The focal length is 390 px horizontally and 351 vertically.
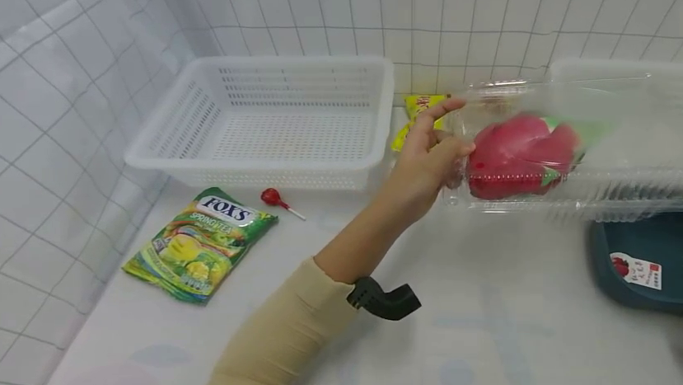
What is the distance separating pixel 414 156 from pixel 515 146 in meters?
0.094

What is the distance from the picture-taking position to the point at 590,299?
42.9cm

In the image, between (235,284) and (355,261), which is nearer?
(355,261)

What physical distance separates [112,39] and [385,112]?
330 mm

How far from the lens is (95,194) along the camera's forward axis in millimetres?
509

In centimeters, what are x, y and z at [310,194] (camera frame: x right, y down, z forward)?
(-4.5, 0.4, 60.6)

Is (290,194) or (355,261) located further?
(290,194)

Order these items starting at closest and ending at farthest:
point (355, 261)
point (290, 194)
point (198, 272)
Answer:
point (355, 261)
point (198, 272)
point (290, 194)

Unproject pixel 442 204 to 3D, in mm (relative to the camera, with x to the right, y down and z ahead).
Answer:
(145, 19, 551)

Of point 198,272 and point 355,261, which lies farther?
point 198,272

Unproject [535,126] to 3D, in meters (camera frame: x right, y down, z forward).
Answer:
(0.179, -0.068, 0.344)

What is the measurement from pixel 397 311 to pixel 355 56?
0.460 metres

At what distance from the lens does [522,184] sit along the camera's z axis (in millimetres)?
338

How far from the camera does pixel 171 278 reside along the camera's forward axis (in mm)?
528

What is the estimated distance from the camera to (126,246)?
0.586 meters

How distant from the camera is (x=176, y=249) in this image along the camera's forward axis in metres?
0.545

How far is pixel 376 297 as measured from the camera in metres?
0.360

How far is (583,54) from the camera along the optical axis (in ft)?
1.829

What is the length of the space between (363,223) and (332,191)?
0.840 feet

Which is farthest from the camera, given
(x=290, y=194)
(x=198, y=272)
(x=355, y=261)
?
(x=290, y=194)

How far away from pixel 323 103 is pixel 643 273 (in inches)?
22.38

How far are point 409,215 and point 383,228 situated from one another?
26 mm

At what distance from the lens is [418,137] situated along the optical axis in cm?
37.1
